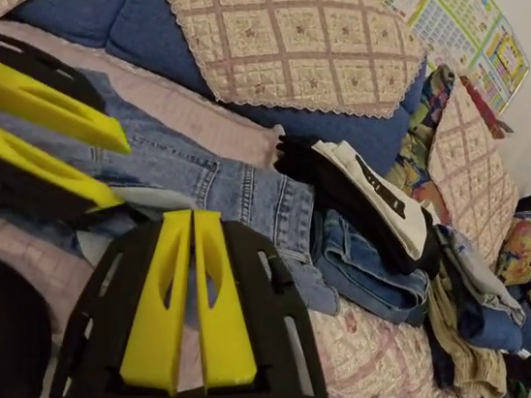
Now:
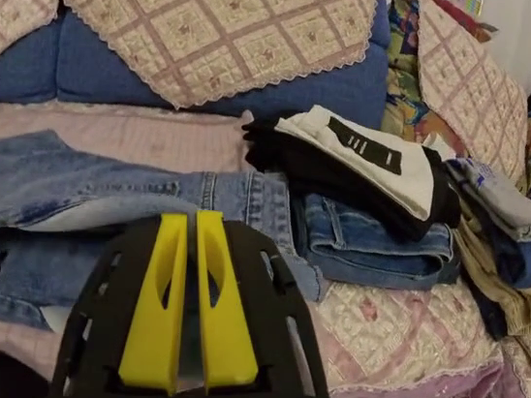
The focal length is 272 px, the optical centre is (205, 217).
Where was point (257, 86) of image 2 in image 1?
[294, 107]
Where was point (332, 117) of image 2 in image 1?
[357, 155]
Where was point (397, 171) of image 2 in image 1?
[402, 216]
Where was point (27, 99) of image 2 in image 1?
[75, 38]
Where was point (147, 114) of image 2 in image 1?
[188, 95]
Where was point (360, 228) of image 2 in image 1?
[363, 250]
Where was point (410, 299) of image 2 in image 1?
[382, 326]
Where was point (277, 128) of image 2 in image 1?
[314, 147]
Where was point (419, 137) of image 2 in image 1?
[415, 199]
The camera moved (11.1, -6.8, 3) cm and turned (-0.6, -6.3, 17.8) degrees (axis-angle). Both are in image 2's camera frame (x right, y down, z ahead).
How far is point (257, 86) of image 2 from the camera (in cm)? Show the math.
Match in image 1: (294, 107)
Lens distortion: too large to triangulate
Depth: about 87.6 cm
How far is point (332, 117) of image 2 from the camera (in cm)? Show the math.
Match in image 1: (357, 155)
Lens distortion: too large to triangulate
Depth: about 62.3 cm
